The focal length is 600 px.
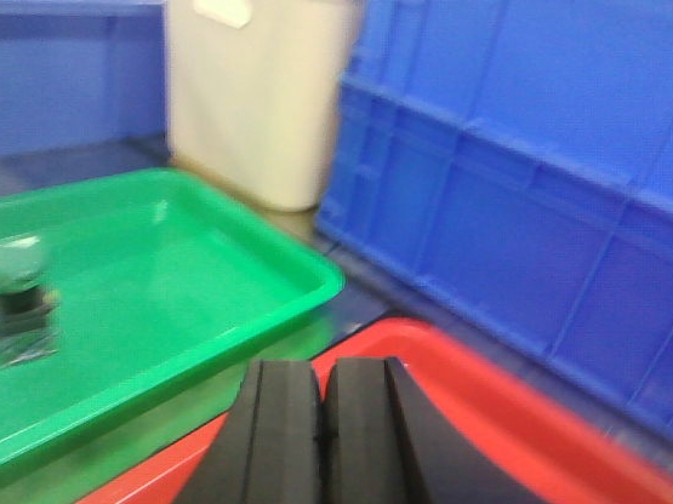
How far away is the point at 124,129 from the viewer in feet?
2.363

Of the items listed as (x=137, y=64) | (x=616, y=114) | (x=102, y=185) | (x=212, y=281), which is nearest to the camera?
(x=616, y=114)

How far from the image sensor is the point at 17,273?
355 millimetres

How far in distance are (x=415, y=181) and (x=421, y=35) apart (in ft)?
0.403

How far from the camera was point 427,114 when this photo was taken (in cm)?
49.8

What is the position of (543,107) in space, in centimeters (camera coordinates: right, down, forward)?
(15.3, -10.7, 44.1)

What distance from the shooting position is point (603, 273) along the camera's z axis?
0.447 meters

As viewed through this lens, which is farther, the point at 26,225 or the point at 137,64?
the point at 137,64

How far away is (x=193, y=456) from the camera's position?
323 mm

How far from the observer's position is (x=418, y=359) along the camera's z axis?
0.448 meters

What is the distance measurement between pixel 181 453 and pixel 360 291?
258 millimetres

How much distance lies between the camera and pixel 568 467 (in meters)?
0.390

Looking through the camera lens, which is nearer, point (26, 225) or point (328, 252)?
point (26, 225)

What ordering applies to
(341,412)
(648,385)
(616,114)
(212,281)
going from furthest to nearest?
(212,281)
(648,385)
(616,114)
(341,412)

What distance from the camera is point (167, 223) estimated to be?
576 millimetres

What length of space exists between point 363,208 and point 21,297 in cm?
31.7

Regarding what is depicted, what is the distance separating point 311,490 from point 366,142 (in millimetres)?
495

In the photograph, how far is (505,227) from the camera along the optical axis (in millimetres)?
489

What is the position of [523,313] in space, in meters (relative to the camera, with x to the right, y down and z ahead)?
(0.156, 0.052, 0.501)

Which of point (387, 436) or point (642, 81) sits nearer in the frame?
point (387, 436)

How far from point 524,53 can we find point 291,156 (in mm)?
255

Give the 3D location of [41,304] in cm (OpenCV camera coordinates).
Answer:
(-19.2, 3.4, 38.4)

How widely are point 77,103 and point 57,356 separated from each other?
0.362 m
